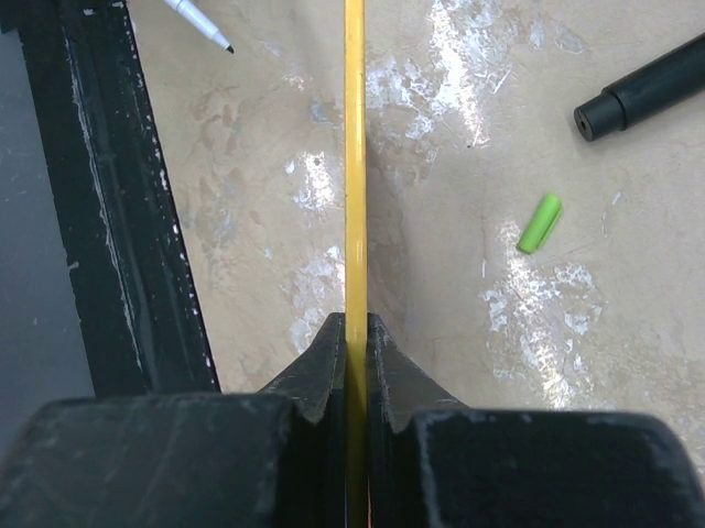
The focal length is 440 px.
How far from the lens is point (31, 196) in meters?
0.389

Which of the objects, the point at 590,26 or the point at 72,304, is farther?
the point at 72,304

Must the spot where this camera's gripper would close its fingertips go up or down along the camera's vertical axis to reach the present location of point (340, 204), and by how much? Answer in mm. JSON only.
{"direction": "up", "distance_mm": 69}

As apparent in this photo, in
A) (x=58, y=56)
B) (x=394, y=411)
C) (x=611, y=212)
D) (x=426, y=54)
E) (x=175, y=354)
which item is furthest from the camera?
(x=58, y=56)

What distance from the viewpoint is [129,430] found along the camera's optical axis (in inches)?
1.24

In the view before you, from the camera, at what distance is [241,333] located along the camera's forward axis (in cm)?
34.8

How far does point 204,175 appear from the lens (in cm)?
35.9

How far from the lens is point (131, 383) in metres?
0.361

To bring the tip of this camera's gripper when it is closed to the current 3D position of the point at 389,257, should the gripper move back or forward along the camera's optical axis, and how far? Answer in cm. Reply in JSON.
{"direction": "forward", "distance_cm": 17.3}

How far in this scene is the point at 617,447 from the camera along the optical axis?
31mm

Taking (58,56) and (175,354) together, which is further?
(58,56)

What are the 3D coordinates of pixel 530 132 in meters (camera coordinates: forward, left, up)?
(0.303, -0.119, 0.097)

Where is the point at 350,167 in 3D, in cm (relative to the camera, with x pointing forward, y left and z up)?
(11.3, 0.3, 2.7)

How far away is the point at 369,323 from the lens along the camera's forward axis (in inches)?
5.04

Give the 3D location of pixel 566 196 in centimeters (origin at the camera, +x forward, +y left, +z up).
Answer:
(29.7, -14.1, 5.1)

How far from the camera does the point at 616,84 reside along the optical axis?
270 millimetres

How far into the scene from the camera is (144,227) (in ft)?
1.201

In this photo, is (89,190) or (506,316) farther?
(89,190)

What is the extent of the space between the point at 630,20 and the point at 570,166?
0.106m

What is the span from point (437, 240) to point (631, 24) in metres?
0.195

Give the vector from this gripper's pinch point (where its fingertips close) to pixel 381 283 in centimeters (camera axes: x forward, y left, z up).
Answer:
(17.4, -1.7, 0.9)

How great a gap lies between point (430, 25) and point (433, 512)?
0.355m

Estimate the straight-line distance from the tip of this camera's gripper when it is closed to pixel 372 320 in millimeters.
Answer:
20

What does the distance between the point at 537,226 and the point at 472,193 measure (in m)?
0.050

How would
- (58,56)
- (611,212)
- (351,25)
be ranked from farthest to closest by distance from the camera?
(58,56) > (611,212) > (351,25)

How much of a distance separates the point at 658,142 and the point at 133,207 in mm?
403

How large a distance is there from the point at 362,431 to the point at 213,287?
0.283 m
